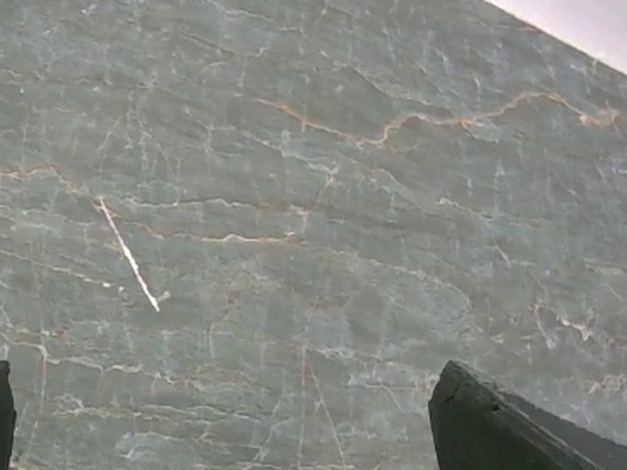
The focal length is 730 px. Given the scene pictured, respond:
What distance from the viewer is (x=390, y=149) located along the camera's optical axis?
1.470 ft

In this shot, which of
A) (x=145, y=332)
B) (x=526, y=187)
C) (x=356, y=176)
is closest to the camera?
(x=145, y=332)

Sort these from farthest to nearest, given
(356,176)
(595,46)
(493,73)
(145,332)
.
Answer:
(595,46) → (493,73) → (356,176) → (145,332)

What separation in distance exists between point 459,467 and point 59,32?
14.22 inches

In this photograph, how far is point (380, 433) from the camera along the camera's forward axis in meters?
0.353

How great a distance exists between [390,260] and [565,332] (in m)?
0.108

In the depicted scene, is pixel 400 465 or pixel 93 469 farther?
pixel 400 465

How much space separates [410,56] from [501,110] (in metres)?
0.069

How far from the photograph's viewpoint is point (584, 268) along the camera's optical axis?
0.452 m

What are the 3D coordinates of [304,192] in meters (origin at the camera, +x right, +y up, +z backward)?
(-0.006, 0.023, -0.411)

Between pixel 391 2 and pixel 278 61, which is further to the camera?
pixel 391 2

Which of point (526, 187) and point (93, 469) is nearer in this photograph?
point (93, 469)

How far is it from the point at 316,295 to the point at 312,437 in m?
0.075

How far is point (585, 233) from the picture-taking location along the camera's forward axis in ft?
1.532

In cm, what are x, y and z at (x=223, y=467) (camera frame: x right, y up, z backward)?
(-4.1, -10.5, -31.8)

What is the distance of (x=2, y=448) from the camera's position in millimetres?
132

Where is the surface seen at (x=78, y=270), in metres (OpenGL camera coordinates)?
(-0.114, -0.017, -0.341)

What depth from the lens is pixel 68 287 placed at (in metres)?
0.335

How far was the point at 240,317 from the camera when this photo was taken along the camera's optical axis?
35.8 cm

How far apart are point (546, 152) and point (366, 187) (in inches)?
5.40

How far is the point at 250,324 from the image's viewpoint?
1.177 feet

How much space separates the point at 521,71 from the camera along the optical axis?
0.523m

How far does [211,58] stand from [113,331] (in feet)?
0.607
